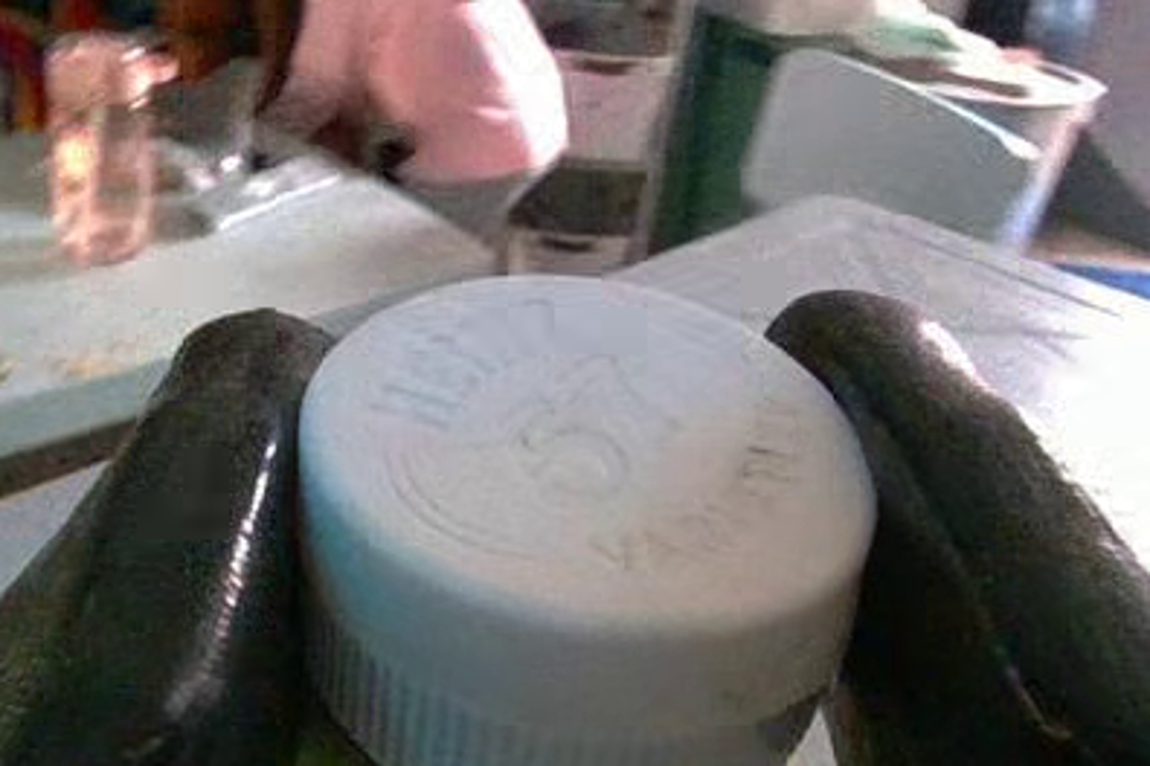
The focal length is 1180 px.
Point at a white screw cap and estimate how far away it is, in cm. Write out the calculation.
Position in the image: (593, 503)
Endpoints: (309, 558), (863, 558)
Size in the image = 863 - 309 = 554 px
Actual size: about 3.3 cm
Distance from the camera = focal length * actual size / size in the image = 1180 * 3.3 / 554 = 7.0 cm
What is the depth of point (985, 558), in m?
0.064
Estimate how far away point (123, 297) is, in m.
0.914
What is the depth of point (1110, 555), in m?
0.064
